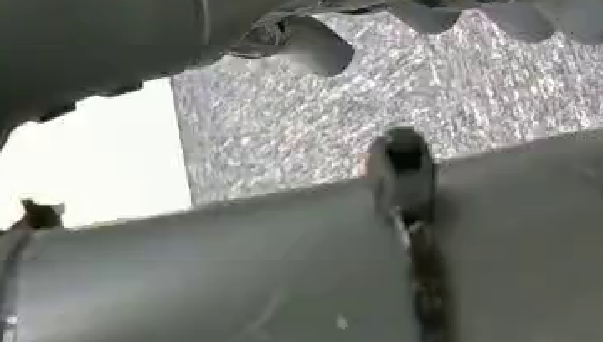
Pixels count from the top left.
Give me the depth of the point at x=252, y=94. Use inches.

~40.3 in

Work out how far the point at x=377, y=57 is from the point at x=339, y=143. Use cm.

~11.6 cm

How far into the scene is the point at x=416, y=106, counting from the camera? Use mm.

~775 mm

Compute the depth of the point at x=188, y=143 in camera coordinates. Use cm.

~115.9 cm

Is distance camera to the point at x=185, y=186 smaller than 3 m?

yes

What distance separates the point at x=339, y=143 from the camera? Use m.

~0.876 m

